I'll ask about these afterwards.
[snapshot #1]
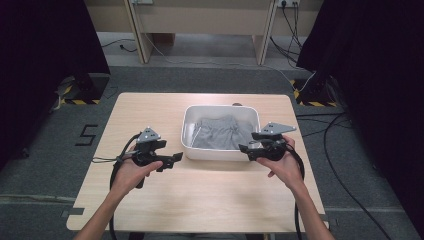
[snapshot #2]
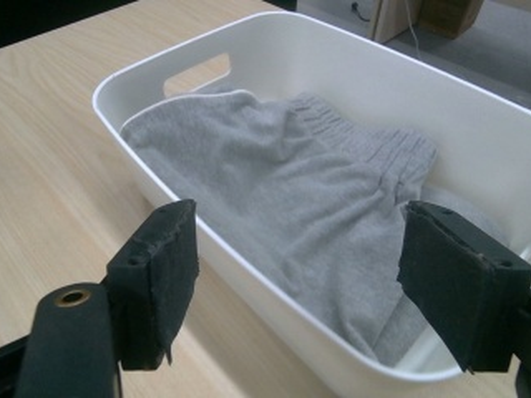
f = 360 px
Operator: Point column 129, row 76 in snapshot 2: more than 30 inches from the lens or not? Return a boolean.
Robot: False
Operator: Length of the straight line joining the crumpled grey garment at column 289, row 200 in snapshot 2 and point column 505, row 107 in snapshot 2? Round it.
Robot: Approx. 6 inches.
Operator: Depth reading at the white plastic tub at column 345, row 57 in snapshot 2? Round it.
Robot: Approx. 12 inches.
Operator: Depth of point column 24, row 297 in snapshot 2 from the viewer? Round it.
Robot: Approx. 10 inches.
